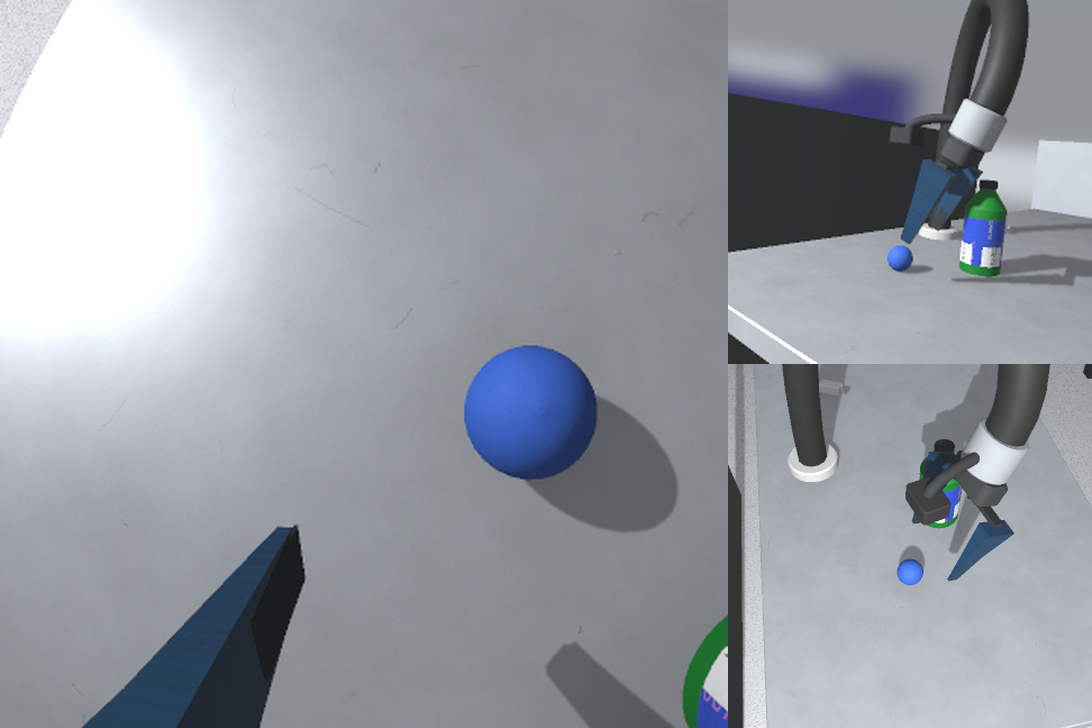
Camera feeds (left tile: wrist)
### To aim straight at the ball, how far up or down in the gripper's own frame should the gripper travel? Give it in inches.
up 0.8 in

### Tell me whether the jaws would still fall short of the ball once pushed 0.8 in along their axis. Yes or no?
yes

